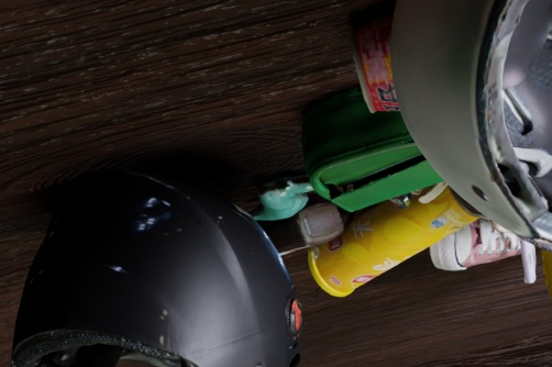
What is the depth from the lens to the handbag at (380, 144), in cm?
83.9
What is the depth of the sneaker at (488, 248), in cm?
119.8
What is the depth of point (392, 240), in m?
1.052
